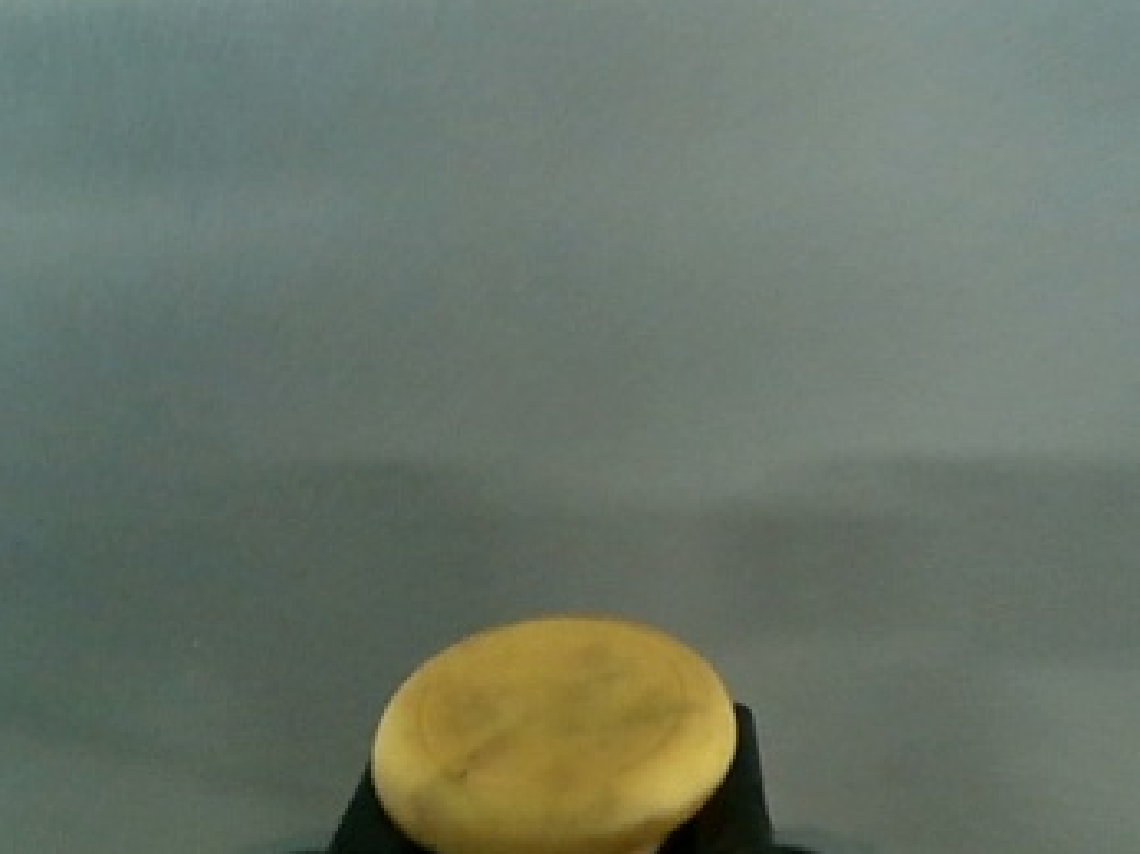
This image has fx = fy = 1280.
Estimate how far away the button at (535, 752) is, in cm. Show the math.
Actual span ≈ 3.8 cm
Edges: (372, 752), (730, 752)
Apparent span = 730 − 372 = 358 px
Depth = focal length × actual span / apparent span = 1280 × 3.8 / 358 = 13.6 cm
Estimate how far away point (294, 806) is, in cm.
23.9
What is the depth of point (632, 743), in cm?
13.1
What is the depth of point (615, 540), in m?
0.22
